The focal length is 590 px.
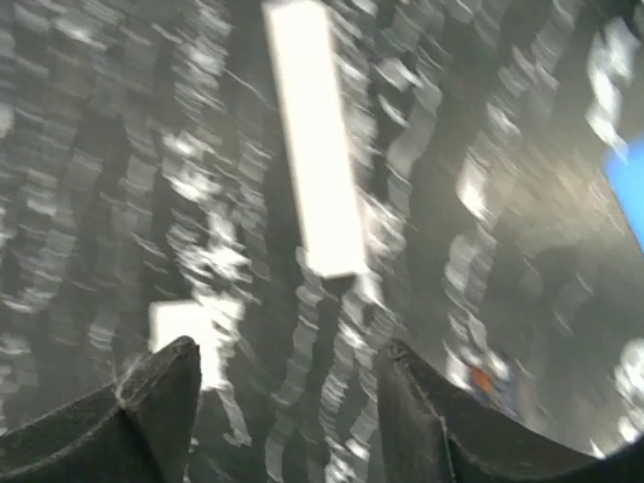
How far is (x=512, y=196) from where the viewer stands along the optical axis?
0.319m

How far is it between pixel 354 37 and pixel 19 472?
0.328m

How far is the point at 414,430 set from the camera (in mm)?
90

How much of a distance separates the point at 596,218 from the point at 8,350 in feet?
1.415

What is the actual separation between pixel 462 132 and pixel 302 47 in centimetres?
10.0

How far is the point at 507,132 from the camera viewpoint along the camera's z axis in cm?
32.0

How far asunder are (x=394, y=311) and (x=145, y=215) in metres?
0.186

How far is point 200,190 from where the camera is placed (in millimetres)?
392

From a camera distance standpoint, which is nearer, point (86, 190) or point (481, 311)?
point (481, 311)

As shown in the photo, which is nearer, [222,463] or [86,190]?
[222,463]

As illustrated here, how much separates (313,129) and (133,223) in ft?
0.518

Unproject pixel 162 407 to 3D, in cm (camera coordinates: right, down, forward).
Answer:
(-2.9, 3.0, 10.5)

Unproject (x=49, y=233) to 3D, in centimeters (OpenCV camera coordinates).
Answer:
(-20.5, -0.6, 44.3)

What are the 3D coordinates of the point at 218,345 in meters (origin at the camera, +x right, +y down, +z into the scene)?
(-0.069, 0.069, 0.388)

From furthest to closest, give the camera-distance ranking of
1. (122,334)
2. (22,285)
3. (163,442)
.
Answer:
(22,285)
(122,334)
(163,442)

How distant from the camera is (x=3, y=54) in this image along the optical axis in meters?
0.458

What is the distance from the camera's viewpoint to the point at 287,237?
0.369 metres

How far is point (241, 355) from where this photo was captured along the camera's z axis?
38.2 centimetres

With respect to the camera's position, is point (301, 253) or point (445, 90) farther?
point (301, 253)

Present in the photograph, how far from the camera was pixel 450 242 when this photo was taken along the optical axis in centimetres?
33.1

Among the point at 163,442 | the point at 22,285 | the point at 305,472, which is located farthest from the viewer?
the point at 22,285

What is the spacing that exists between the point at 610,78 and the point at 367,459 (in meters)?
0.247

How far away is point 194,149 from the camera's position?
1.292 feet
